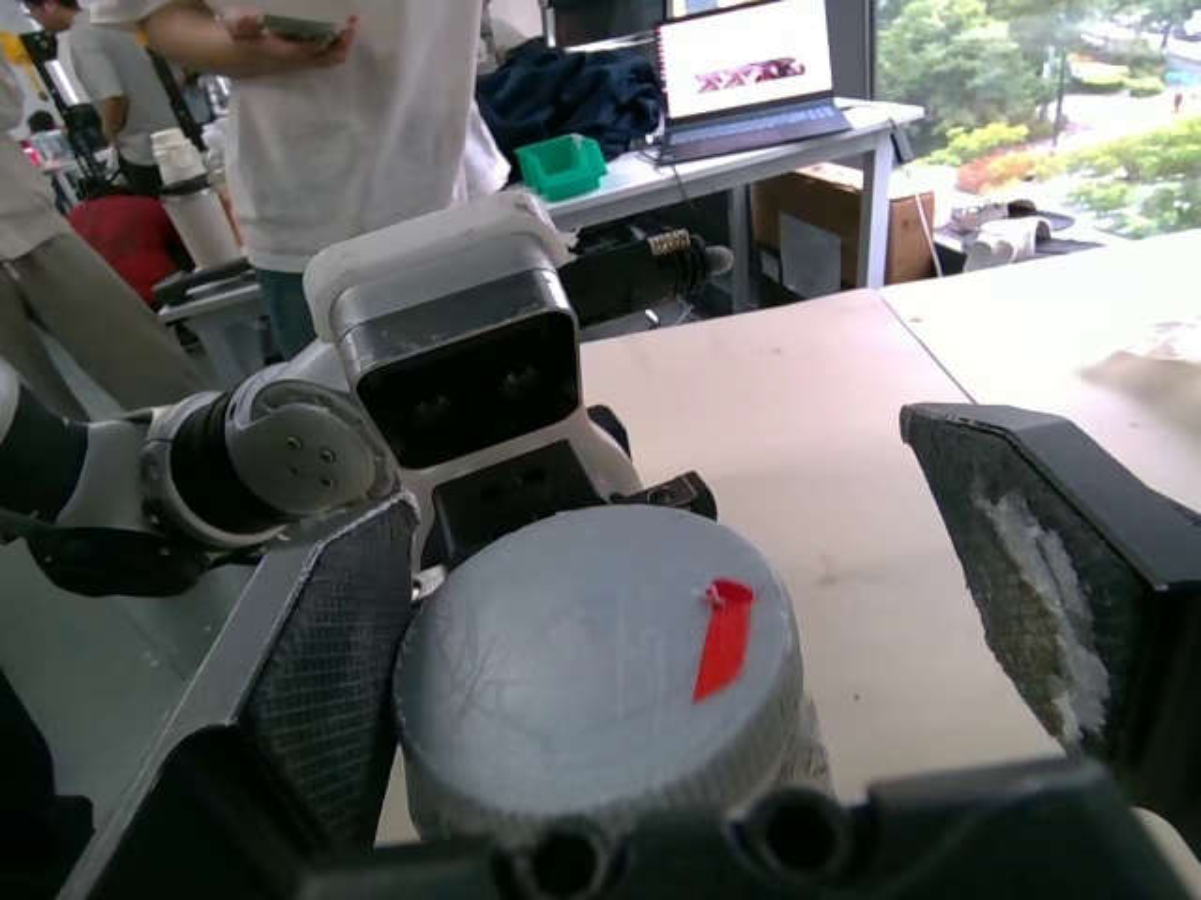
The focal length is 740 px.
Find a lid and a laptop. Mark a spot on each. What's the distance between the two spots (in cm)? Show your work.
Lid: pixel (582, 674), depth ≈ 7.8 cm
Laptop: pixel (744, 70), depth ≈ 133.3 cm
Offset in the image plane ≈ 76.5 cm
Depth offset = 133.3 − 7.8 = 125.5 cm
Straight-line distance = √(offset in the image plane² + depth offset²) = √(76.5² + 125.5²) = 147.0 cm
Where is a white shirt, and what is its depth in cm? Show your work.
Location: (364, 145)
Edges: (227, 145), (473, 105)
Size in the image = √((473 − 227)² + (145 − 105)²) = 249 px
Physical size ≈ 32.7 cm
Depth = focal length × physical size ÷ size in the image = 740 × 32.7 ÷ 249 = 97.2 cm
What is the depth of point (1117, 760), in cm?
6.4
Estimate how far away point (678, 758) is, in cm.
6.8
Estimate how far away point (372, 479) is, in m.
0.28
